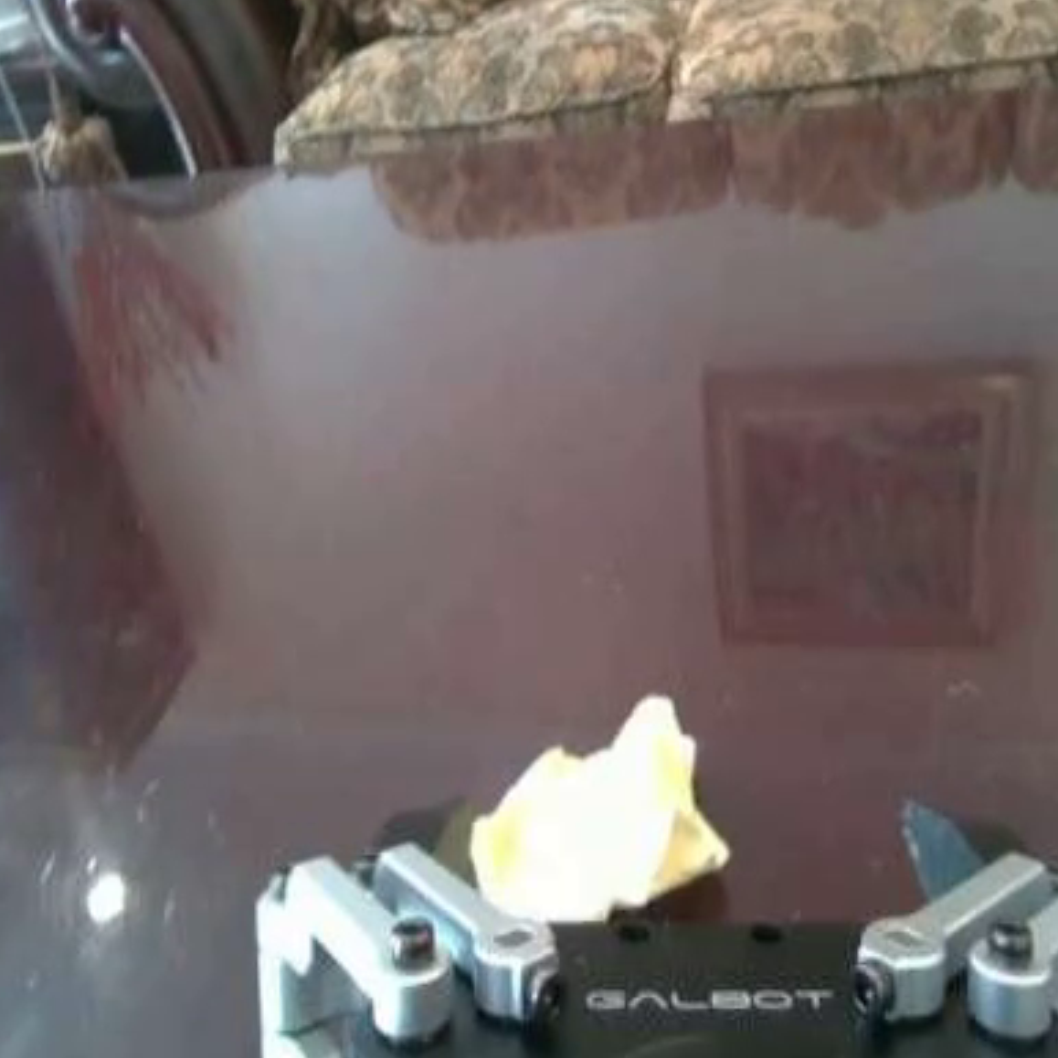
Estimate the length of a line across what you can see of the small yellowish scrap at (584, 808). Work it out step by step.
Actual size: about 4.3 cm
Opposite edges: (554, 749), (633, 905)
Size in the image = sqrt((633 - 554)^2 + (905 - 749)^2) = 175 px
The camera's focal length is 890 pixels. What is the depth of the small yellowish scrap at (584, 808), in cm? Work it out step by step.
Depth = focal length * actual size / size in the image = 890 * 4.3 / 175 = 21.9 cm
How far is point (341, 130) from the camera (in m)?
1.13
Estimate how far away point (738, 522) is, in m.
0.35
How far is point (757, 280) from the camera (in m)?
0.49
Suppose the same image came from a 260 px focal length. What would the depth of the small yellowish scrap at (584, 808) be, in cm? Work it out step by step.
Depth = focal length * actual size / size in the image = 260 * 4.3 / 175 = 6.4 cm
